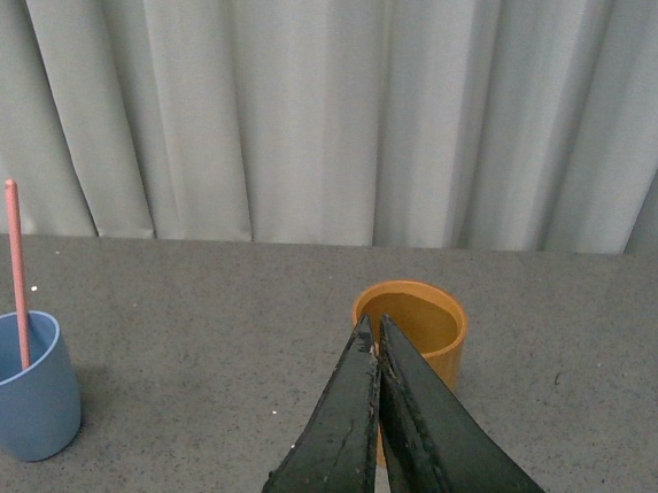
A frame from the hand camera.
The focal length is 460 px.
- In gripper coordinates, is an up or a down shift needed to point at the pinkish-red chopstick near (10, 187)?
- Go down.
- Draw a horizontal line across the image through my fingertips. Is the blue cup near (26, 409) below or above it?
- The blue cup near (26, 409) appears below the fingertips in the image.
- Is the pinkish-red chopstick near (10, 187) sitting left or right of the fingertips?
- Left!
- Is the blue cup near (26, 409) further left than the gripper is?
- yes
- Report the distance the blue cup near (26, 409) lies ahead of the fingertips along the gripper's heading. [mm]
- 144 mm ahead.
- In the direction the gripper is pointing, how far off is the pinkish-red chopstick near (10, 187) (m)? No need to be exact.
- Close to 0.25 m.
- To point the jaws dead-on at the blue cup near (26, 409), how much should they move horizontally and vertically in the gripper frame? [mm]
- You'd move 229 mm to the left and 218 mm down.
